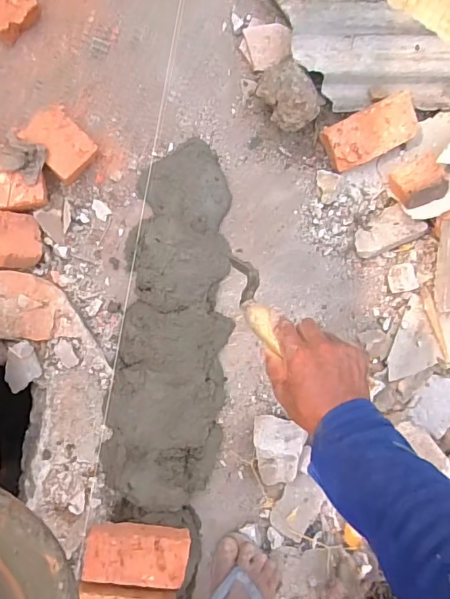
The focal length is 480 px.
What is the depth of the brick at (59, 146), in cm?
80.3
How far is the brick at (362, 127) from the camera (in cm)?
87.3
